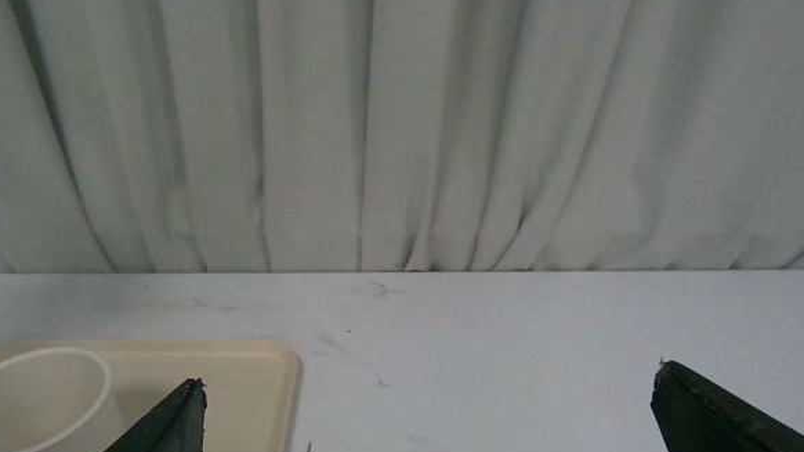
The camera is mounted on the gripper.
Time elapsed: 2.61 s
Prompt: In the left-right direction, how far is the mug at (24, 404) from the fingers in centimeters?
Response: Left: 22.7 centimetres.

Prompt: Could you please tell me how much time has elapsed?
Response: 2.61 s

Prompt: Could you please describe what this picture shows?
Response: A white, scuffed tabletop in front of a pale grey curtain, with a whitish cup on a beige tray at the lower left and two dark gripper fingers at the bottom edge.

Prompt: Robot, how far up or down in your own frame do you need to shift to line up with the mug at (24, 404) in centimeters?
Response: Down: 18.8 centimetres.

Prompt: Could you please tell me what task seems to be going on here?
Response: Possibly handling a cup on a tray

